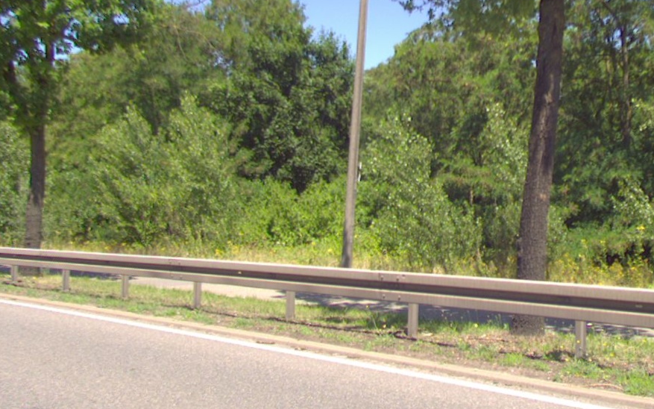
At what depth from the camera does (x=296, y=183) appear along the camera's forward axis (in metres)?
32.7

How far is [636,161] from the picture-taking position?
63.6ft

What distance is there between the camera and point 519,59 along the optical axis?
22.0 m

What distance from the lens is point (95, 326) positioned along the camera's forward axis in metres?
9.86

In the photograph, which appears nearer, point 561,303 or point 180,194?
point 561,303

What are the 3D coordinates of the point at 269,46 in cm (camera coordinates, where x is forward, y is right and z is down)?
(3557, -262, -725)

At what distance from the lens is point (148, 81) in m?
32.7

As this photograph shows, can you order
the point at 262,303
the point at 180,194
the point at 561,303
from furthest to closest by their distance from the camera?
the point at 180,194, the point at 262,303, the point at 561,303

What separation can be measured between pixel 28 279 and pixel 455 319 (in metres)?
9.90

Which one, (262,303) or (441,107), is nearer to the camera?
(262,303)

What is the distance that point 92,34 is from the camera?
46.0 ft

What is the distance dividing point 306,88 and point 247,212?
860cm

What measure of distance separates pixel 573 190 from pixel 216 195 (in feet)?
36.0

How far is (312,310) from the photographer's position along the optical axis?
10552 millimetres

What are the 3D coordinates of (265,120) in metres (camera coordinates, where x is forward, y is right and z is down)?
(34.41, -2.74, -3.72)

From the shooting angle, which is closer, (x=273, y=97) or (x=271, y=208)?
(x=271, y=208)

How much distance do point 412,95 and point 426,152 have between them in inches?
507

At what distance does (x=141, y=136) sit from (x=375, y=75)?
25953 mm

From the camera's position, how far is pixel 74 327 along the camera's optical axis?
9788 mm

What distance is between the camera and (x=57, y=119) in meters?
16.8

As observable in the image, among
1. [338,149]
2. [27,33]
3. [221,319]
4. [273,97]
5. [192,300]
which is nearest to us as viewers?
[221,319]

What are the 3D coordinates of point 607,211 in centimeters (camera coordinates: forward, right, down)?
(1922, 751, 19)

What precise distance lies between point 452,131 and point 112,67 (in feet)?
51.7
